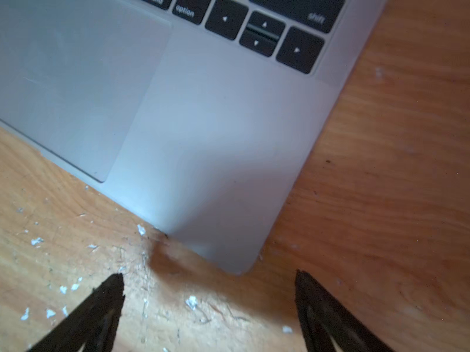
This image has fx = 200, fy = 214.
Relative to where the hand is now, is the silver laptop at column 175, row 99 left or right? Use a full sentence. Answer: The silver laptop at column 175, row 99 is positioned to the gripper's left.
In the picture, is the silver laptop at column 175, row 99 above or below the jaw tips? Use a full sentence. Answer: In the picture, the silver laptop at column 175, row 99 is above the jaw tips.
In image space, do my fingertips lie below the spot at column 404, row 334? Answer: No.
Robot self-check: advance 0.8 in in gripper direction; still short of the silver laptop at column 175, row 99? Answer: Yes
